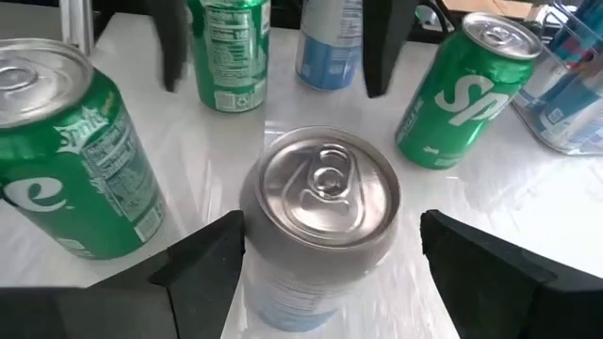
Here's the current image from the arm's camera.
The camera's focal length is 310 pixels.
The 3D distance between the surface at column 383, row 137 and the surface at column 328, row 294 comes to 0.222m.
The front-to-back separation from the surface at column 328, row 294 back to the surface at column 487, row 104 is 0.100m.
From the lens, the surface at column 383, row 137 is about 0.309m away.
